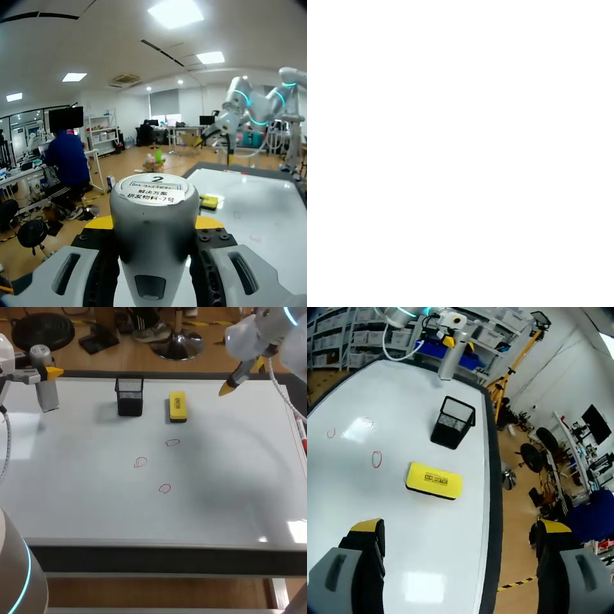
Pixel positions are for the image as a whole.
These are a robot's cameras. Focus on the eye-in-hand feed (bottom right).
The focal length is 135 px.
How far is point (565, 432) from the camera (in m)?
1.53
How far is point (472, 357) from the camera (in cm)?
147.3
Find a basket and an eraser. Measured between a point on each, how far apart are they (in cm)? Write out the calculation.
Basket: at (453, 423), depth ≈ 27.2 cm
Eraser: at (434, 481), depth ≈ 25.2 cm
Difference in the image plane ≈ 12.3 cm
Depth difference = 27.2 − 25.2 = 2.0 cm
Straight-line distance = √(difference in the image plane² + depth difference²) = √(12.3² + 2.0²) = 12.5 cm
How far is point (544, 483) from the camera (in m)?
1.90
